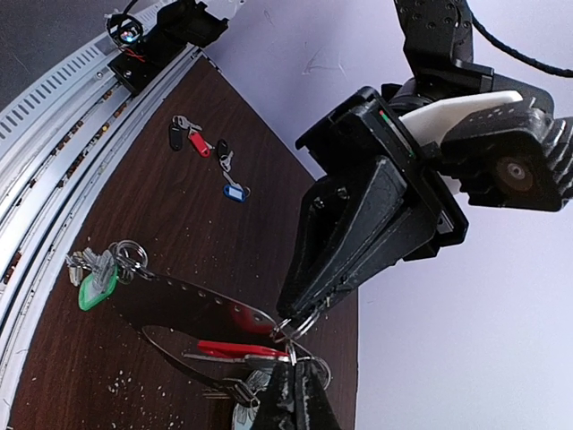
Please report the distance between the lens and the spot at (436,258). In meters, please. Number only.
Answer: 0.762
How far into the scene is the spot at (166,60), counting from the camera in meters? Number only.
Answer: 0.428
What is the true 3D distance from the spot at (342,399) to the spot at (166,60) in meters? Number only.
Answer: 0.764
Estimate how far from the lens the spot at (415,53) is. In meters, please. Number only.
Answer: 0.182
